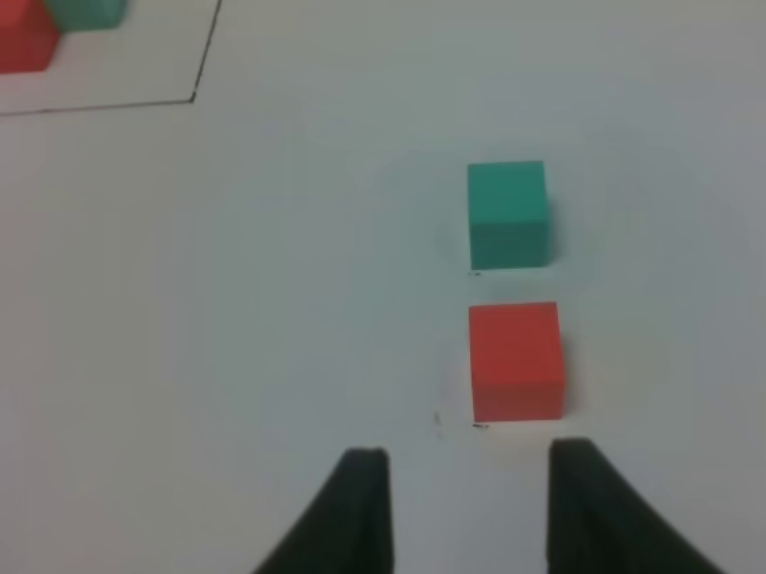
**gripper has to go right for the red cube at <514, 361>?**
Yes

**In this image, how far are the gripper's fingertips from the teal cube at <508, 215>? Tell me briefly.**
28.7 cm away.

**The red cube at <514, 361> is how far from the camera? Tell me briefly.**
Around 35.2 cm.

